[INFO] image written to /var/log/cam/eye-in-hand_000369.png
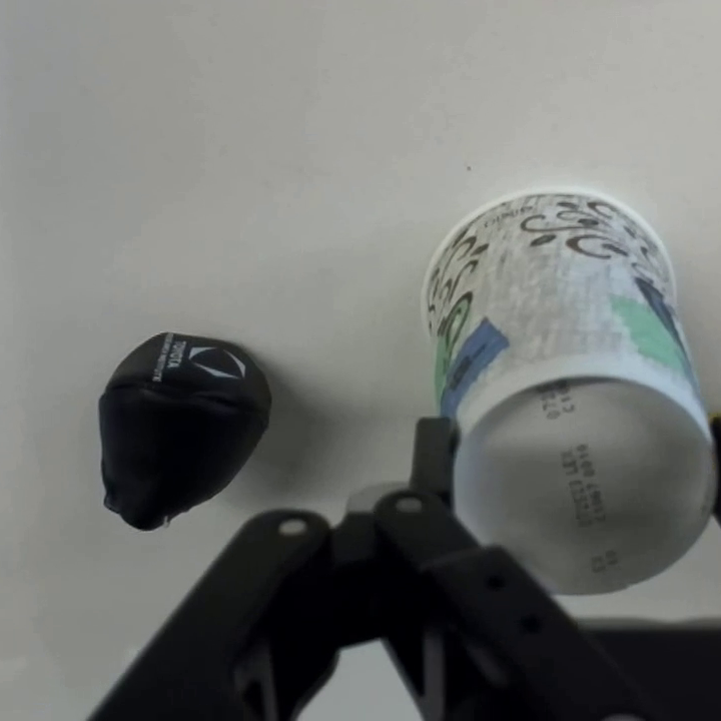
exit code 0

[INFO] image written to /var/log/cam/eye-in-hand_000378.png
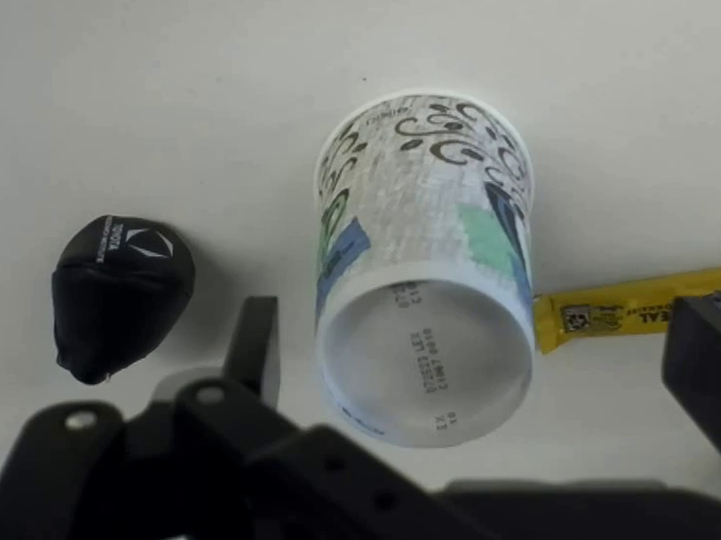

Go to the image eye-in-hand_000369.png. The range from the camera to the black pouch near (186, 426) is 9.1 inches.
